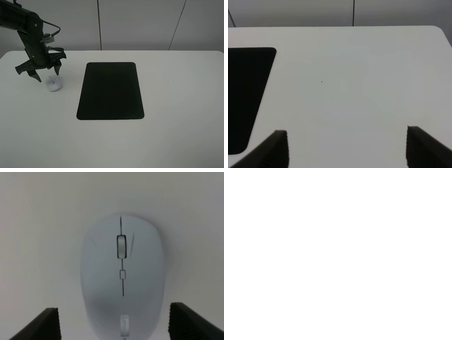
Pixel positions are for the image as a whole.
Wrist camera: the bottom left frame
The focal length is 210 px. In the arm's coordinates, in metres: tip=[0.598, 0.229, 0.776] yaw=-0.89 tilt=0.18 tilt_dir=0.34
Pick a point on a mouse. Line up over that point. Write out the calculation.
Mouse: at (122, 277)
Where the gripper would land: (117, 297)
Offset right in the picture ~ 0.004 m
Offset up in the picture ~ 0.013 m
Picture right, in the arm's axes = (cos(yaw), sin(yaw)) = (cos(-0.89), sin(-0.89)) = (0.629, -0.777)
Picture up, in the arm's axes = (-sin(yaw), cos(yaw)) = (0.777, 0.629)
Move = offset right * picture right + offset up * picture up = 0.004 * (0.629, -0.777) + 0.013 * (0.777, 0.629) = (0.013, 0.005) m
Target = tip + move = (0.598, 0.229) + (0.013, 0.005) = (0.611, 0.234) m
Length of the move = sqrt(0.013**2 + 0.005**2) = 0.014 m
Already lined up (within 0.02 m)? 0.014 < 0.02, so yes
